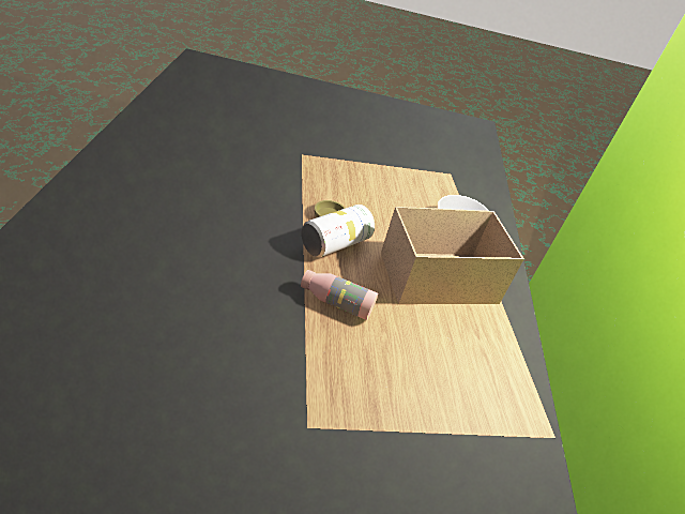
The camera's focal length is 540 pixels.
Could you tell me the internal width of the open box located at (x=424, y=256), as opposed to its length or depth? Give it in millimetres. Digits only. 123
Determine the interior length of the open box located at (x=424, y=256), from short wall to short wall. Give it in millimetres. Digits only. 183
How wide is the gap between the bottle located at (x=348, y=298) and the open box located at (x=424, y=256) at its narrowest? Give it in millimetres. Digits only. 45
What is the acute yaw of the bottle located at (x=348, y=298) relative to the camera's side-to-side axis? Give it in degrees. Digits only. 22
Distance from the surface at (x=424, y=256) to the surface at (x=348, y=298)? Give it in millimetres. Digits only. 134
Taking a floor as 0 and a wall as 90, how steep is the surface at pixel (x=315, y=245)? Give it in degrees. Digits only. 90
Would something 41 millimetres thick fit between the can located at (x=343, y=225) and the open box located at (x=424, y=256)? nope
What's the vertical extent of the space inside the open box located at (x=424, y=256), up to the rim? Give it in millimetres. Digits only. 103
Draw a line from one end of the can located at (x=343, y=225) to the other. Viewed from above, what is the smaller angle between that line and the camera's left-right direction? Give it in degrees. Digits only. 39
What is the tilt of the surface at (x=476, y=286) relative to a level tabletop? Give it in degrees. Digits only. 90
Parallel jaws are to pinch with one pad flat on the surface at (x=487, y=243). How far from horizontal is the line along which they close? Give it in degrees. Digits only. 0
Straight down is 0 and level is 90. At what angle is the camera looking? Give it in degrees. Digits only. 50
